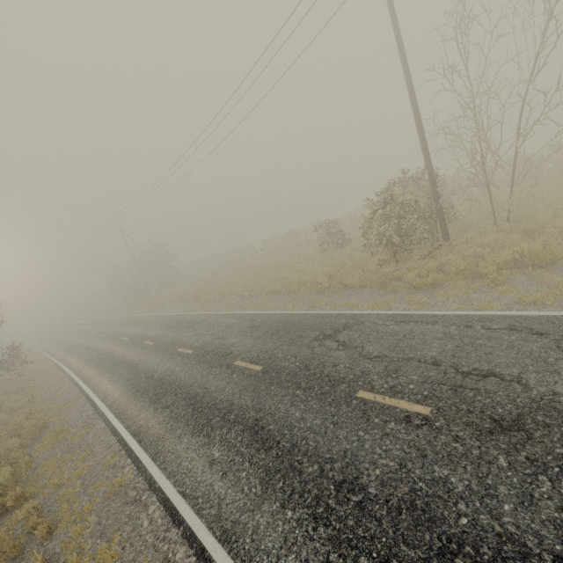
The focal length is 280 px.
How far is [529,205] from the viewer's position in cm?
1281

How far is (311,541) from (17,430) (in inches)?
587

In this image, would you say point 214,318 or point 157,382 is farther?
point 214,318

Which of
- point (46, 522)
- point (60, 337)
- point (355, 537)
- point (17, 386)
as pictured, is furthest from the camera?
point (60, 337)

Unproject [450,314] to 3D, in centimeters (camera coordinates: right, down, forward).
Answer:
(462, 90, 768)

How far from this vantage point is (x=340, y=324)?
955 centimetres

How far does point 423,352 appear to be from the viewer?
259 inches

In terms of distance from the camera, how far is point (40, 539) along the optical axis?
6.21 m

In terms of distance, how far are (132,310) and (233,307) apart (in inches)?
855

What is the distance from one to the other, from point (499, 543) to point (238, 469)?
421cm

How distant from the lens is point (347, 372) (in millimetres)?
6961

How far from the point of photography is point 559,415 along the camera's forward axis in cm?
414

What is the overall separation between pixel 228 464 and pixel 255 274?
700 inches

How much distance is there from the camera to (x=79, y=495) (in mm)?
7172

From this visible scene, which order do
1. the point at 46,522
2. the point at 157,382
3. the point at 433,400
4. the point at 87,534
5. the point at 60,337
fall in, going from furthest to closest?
the point at 60,337 → the point at 157,382 → the point at 46,522 → the point at 87,534 → the point at 433,400

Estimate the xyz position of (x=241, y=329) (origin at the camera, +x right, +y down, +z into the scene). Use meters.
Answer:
(-1.81, 2.17, 12.74)

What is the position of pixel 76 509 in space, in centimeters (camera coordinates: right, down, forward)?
(-490, 547, 675)

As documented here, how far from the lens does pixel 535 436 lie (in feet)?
13.2

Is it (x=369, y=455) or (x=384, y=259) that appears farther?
(x=384, y=259)

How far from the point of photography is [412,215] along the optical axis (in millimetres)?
11984

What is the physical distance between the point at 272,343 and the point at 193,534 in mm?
5803

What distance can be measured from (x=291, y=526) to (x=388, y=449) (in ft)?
6.33
